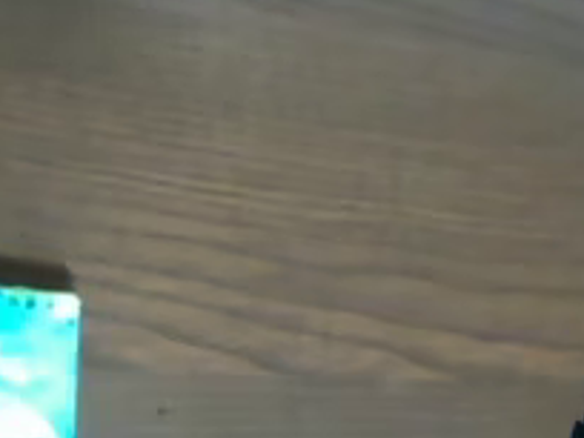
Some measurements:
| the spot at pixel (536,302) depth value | 53.6 centimetres |
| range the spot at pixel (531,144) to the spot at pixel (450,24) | 8.4 centimetres |
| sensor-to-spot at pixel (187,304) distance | 43.6 centimetres |
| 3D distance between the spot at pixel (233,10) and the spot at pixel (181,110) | 6.6 centimetres |
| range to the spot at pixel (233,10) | 48.1 centimetres |
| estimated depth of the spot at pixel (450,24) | 55.2 centimetres |
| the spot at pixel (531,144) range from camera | 56.1 centimetres |
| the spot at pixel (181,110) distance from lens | 45.5 centimetres |
